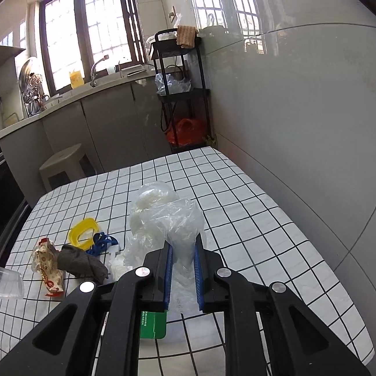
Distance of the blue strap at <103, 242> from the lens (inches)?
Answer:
Roughly 11.2 in.
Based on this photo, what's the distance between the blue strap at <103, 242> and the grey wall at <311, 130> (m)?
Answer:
Approximately 0.464 m.
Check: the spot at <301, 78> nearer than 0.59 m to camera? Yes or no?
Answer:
Yes
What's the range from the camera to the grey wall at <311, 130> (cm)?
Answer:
Close to 29.1 cm.
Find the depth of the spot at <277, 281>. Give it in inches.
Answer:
Around 7.9 in.
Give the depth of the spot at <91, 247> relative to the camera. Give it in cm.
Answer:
About 27.6 cm from the camera.
